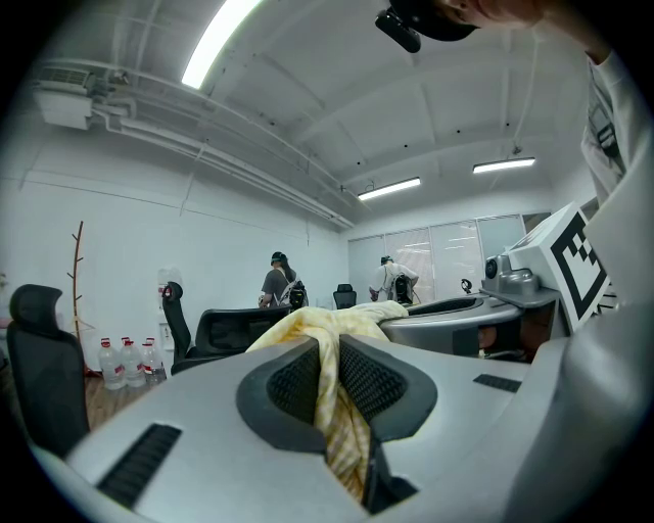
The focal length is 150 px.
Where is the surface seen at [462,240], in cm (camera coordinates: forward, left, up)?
(262.9, -281.4, 42.9)

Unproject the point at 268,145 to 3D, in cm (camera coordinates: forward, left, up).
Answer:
(208.8, 98.1, 189.3)

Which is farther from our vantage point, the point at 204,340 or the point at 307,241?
the point at 307,241

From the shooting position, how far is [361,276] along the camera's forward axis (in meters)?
3.92

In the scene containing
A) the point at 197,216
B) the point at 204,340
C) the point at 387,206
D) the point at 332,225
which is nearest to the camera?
the point at 204,340

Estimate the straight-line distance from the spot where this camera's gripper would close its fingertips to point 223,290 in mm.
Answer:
2352

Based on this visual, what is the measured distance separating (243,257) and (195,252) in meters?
0.70

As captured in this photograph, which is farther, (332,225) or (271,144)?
(332,225)

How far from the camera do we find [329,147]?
2544 mm

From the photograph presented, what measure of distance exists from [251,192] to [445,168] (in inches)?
157.35

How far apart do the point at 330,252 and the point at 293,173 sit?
2068 mm

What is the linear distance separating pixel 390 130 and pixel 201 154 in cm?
286.1

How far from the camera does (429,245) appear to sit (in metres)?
3.03

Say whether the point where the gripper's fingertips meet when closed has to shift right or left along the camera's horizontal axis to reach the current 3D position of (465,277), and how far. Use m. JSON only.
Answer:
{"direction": "right", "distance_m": 2.826}

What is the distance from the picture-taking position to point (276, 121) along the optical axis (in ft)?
6.27

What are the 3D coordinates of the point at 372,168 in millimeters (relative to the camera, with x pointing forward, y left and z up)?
(2796, -897, 1891)

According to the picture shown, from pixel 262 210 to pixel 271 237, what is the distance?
498mm

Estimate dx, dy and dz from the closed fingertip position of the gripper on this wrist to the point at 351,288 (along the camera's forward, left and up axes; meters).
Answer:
(3.040, -0.465, -0.521)

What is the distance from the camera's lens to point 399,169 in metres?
2.86

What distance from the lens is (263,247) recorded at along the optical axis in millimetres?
2489

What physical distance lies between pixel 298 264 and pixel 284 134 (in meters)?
2.43

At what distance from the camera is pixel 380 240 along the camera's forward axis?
3.68 m

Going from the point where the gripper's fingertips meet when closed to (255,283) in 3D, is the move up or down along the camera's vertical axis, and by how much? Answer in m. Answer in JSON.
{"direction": "down", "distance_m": 0.308}

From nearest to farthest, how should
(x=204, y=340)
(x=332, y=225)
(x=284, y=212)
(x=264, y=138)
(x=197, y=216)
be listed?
1. (x=204, y=340)
2. (x=197, y=216)
3. (x=264, y=138)
4. (x=284, y=212)
5. (x=332, y=225)

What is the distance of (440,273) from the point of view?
2.87m

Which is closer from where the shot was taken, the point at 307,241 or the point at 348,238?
the point at 307,241

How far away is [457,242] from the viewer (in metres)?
2.69
